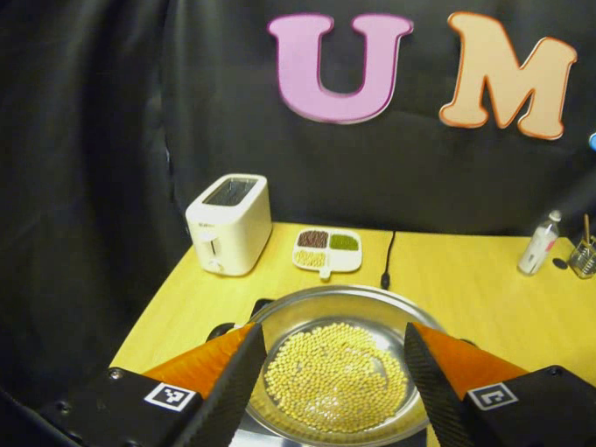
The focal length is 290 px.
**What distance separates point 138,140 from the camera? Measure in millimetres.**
647 millimetres

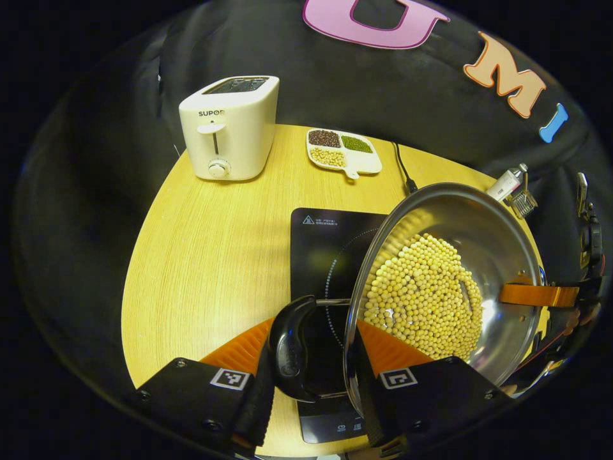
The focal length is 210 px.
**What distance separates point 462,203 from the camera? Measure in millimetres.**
156 millimetres

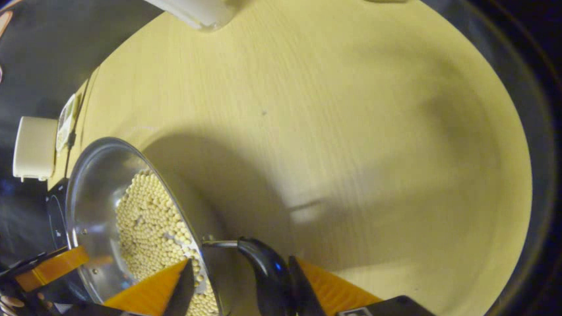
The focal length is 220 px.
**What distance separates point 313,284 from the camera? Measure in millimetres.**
96 millimetres

